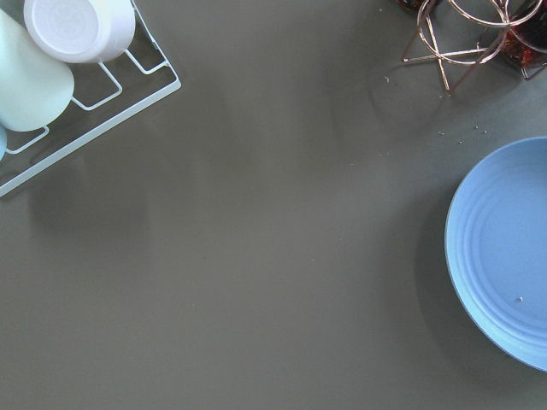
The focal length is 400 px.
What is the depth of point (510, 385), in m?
0.375
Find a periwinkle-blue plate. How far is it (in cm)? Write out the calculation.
Pixel: (504, 256)
Endpoints: (495, 149), (495, 344)
Size in the image = 344 − 149 = 195 px
True size ≈ 18.4 cm
Distance from the camera = focal length × true size / size in the image = 400 × 18.4 / 195 = 37.7 cm
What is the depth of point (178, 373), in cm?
37.8
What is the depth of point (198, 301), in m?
0.391
